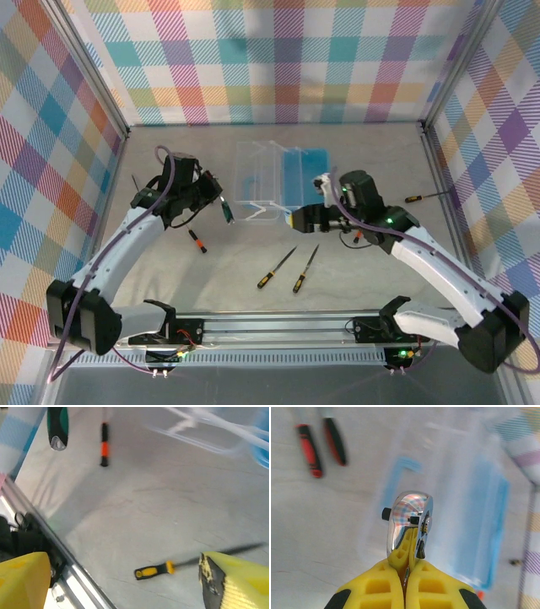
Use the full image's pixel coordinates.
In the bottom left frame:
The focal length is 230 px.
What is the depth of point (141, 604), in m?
0.322
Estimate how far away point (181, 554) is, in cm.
30.3
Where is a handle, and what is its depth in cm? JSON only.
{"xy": [58, 418], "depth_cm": 23.7}
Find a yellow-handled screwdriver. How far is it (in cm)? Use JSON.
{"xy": [154, 571], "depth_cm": 30.9}
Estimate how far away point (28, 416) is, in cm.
69.6
